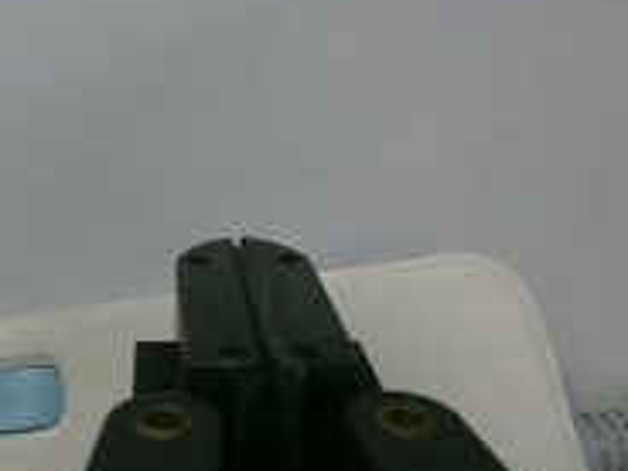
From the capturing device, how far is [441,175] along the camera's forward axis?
17.9cm

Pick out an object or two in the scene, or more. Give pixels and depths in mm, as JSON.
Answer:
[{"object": "power strip", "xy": [18, 431], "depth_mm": 122}]

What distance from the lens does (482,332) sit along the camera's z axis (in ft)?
0.445

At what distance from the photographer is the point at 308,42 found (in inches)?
7.56

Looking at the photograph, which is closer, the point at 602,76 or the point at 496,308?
the point at 496,308

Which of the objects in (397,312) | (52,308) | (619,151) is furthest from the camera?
(619,151)

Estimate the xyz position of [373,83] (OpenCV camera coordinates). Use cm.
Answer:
(1.4, -3.7, 18.8)

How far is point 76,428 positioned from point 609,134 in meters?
0.136

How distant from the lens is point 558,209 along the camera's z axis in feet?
0.580

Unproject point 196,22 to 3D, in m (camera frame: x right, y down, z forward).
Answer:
(-0.031, -0.056, 0.194)

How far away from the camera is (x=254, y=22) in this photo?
0.194 metres

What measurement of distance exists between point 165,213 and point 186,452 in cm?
11.2

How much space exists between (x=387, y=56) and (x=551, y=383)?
9.3 cm

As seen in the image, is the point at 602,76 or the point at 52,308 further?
the point at 602,76

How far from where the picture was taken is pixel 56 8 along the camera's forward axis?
195mm

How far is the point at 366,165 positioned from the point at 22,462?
0.334 feet

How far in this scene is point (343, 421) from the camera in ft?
0.246

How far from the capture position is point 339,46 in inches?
7.56
